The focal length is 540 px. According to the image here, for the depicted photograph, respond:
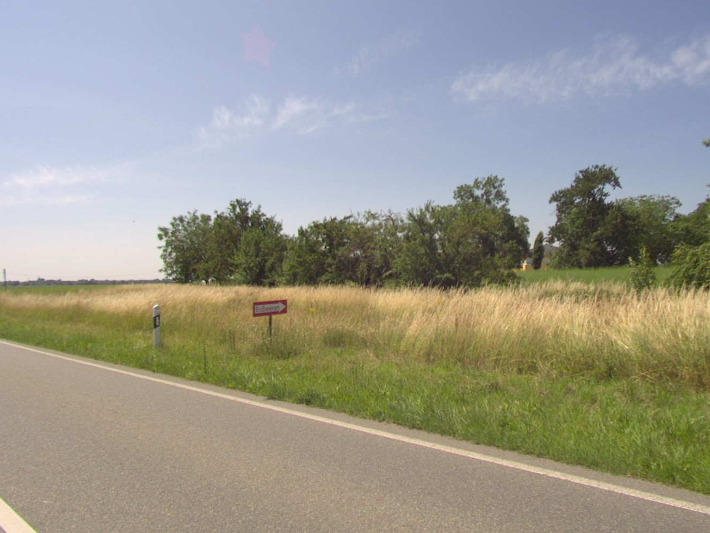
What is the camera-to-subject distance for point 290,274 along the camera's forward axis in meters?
31.6

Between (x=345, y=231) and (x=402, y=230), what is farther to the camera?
(x=345, y=231)

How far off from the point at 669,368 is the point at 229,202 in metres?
42.2

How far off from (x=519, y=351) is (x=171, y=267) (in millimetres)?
51364

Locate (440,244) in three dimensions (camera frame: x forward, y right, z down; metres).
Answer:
(25.27, 4.05, -0.98)

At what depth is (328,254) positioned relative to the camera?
30598mm

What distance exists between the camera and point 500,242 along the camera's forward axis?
2818 inches

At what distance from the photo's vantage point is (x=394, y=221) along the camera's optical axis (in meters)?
24.9

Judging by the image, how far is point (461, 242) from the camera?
22.9 meters

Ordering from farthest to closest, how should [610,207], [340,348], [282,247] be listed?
1. [610,207]
2. [282,247]
3. [340,348]

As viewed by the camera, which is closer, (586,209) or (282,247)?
(282,247)

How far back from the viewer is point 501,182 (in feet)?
241

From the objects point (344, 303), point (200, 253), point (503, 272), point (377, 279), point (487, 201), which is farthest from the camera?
point (487, 201)

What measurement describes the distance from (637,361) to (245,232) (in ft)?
132

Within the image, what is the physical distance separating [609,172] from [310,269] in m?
39.7

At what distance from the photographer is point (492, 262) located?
75.2 ft

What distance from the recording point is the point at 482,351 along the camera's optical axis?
9.07m

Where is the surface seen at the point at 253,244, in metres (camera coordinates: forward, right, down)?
(39.89, -7.37, -1.52)

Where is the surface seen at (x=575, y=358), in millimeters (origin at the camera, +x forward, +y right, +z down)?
(7618, 3210, 1289)

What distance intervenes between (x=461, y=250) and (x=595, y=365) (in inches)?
532

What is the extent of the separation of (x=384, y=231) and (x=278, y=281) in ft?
33.0

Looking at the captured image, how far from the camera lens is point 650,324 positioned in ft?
26.9

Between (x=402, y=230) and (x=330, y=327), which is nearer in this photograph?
(x=330, y=327)
